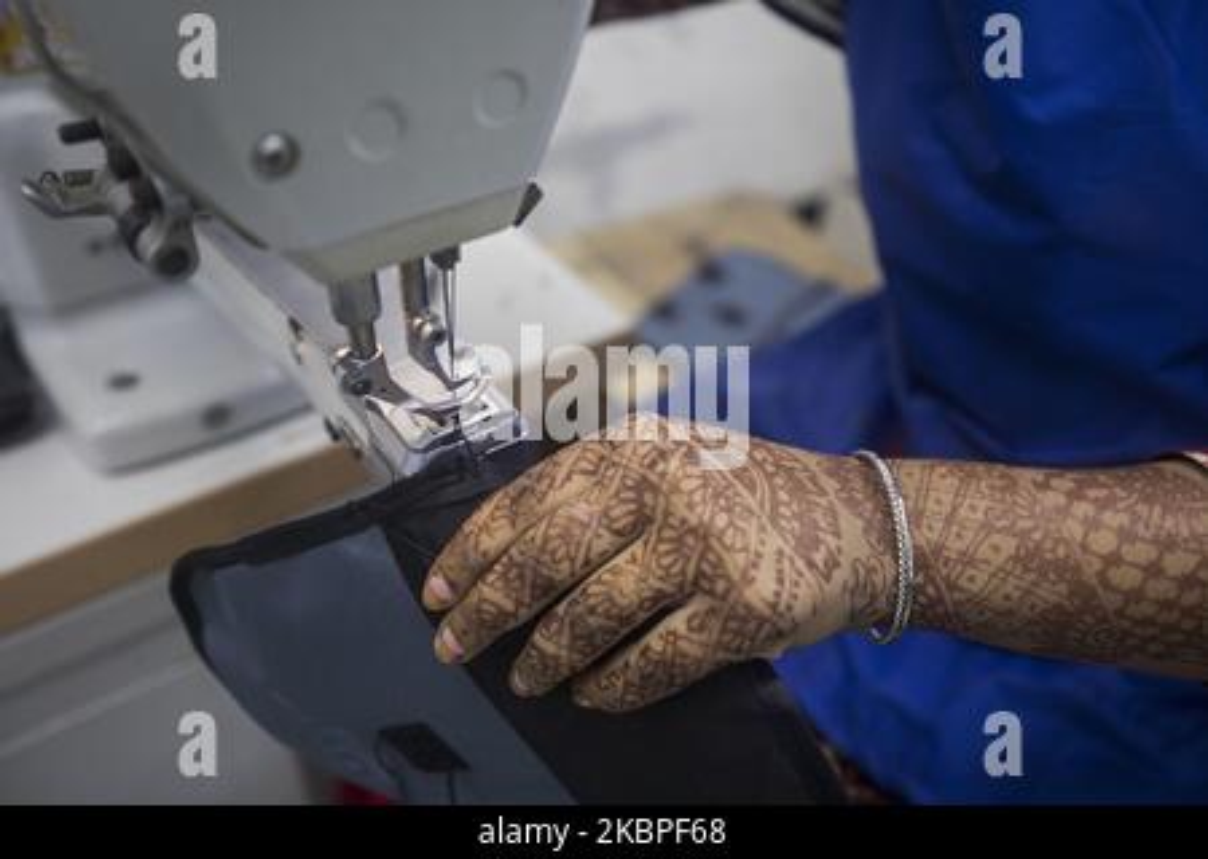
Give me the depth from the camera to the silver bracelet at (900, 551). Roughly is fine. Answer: Somewhere near 54 cm.
